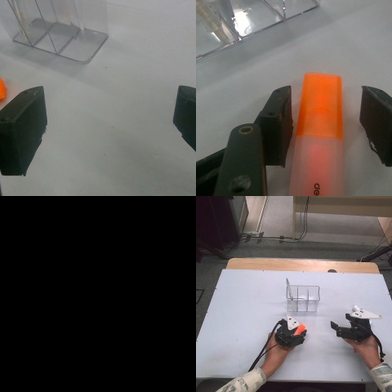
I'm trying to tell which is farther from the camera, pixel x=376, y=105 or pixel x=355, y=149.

Pixel x=355, y=149.

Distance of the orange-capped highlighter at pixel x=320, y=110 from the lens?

9.2 cm.

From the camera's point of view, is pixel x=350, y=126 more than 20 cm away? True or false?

False.

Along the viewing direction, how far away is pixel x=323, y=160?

8.1 cm.

